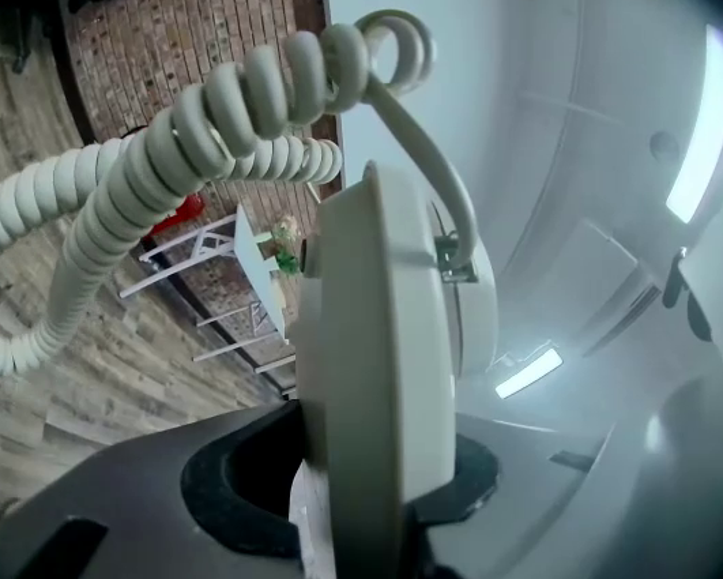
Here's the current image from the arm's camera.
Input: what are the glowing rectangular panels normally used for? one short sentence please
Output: they're used to light up the room.
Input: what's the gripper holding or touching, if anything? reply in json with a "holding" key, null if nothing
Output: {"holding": "off-white telephone handset"}
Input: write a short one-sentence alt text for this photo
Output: a gripper holds an off-white telephone handset with a coiled cord in a room with a wood-look floor and a brick wall.
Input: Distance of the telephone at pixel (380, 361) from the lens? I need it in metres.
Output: About 0.06 meters
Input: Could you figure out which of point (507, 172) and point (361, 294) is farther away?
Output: Point (507, 172)
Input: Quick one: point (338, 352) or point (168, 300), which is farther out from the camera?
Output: Point (168, 300)
